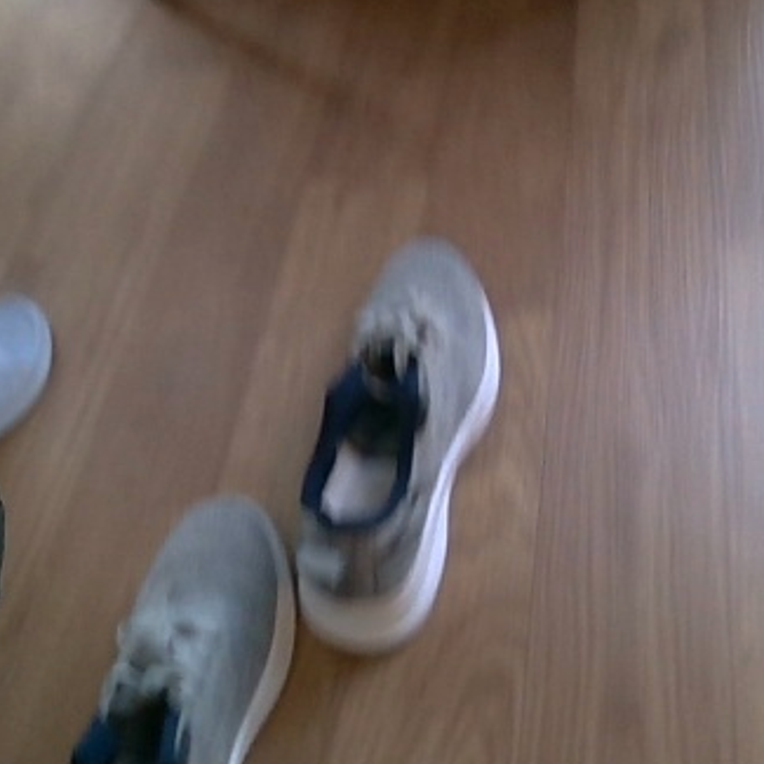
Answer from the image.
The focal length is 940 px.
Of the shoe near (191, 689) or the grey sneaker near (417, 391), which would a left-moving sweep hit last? the shoe
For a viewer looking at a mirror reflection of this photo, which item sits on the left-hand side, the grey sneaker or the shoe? the grey sneaker
